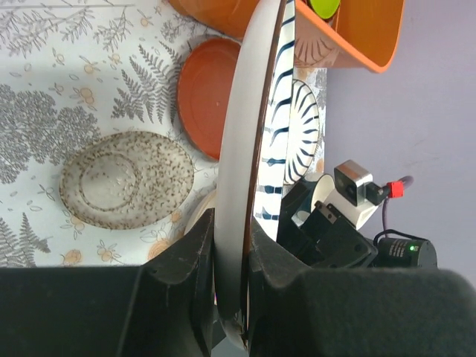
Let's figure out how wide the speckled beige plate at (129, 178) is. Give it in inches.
~4.3 inches.
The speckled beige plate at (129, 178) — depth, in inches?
~13.5 inches.
